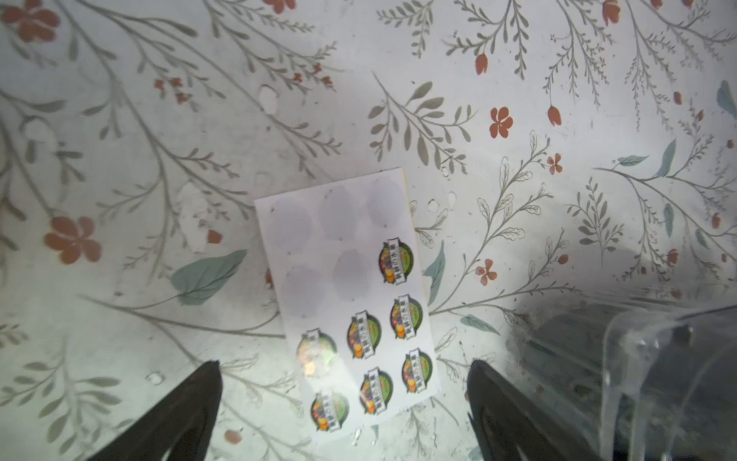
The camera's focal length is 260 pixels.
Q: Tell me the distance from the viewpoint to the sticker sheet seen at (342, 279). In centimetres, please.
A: 12.5
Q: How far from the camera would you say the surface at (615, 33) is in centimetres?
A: 15.3
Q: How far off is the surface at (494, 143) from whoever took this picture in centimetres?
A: 14.0
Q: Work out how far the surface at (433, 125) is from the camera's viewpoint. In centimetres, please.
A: 13.1
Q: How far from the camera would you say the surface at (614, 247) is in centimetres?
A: 16.5
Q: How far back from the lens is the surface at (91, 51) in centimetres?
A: 9.8
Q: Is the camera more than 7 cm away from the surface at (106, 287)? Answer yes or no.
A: yes
